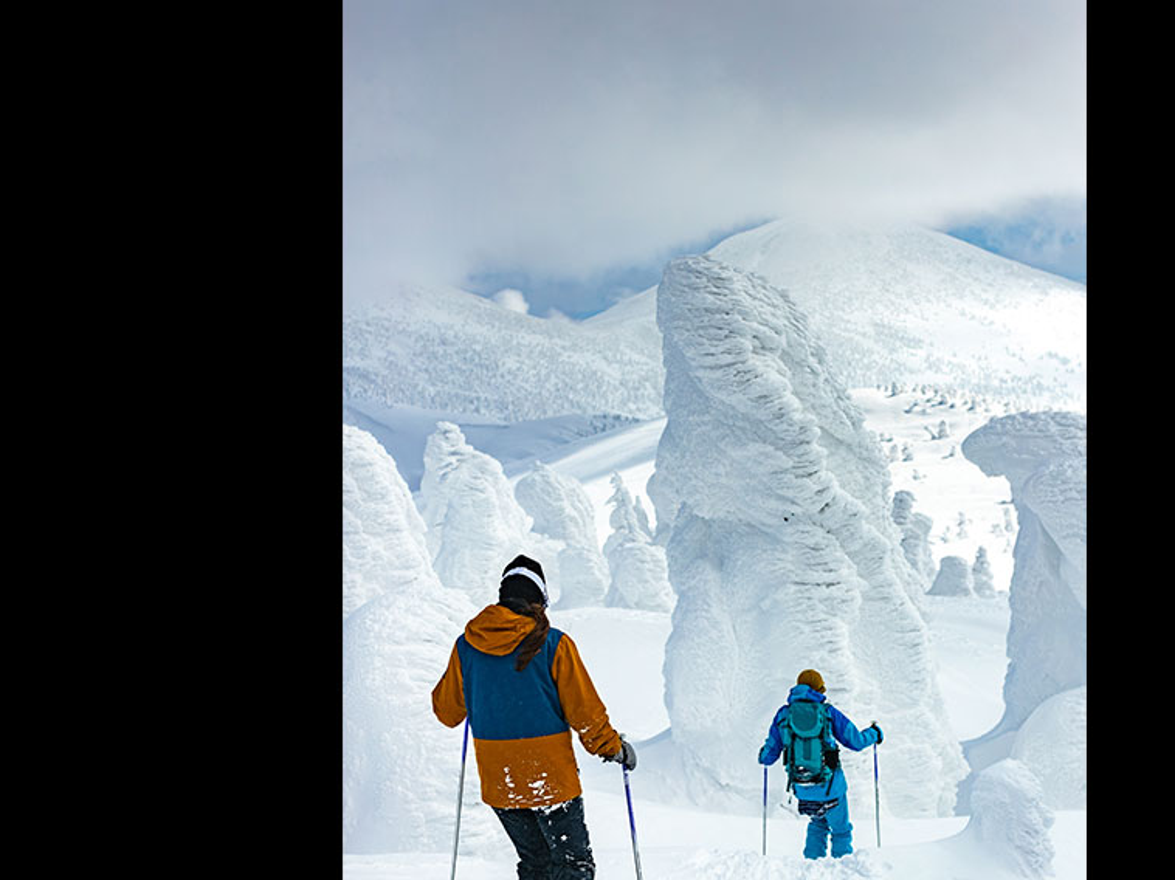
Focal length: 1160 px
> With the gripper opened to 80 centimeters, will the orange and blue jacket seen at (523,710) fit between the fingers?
yes
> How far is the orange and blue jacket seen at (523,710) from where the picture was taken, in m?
Somewhere near 4.523 meters.
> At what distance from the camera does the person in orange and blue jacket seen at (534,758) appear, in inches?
The depth is 179.5 inches.
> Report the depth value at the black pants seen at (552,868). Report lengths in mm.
4649 millimeters, roughly.
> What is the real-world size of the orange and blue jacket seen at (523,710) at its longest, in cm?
Maybe 80.5 centimeters.
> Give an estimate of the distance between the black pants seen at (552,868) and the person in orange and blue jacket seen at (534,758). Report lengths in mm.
Straight line: 467 millimeters.
